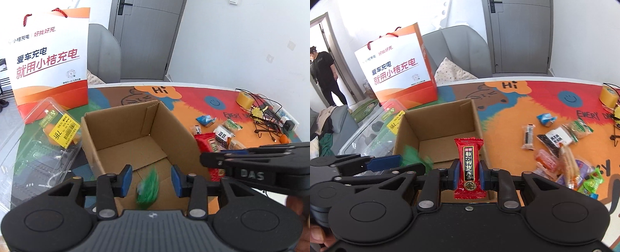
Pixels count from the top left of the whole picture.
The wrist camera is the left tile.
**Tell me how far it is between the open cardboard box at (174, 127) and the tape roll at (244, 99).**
Around 485 mm, point to point.

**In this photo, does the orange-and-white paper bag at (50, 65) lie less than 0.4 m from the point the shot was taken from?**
yes

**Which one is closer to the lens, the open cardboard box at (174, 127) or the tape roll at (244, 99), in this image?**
The open cardboard box, I think.

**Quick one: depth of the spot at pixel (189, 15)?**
It's 1442 mm away.

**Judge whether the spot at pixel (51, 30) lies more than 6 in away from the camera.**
yes

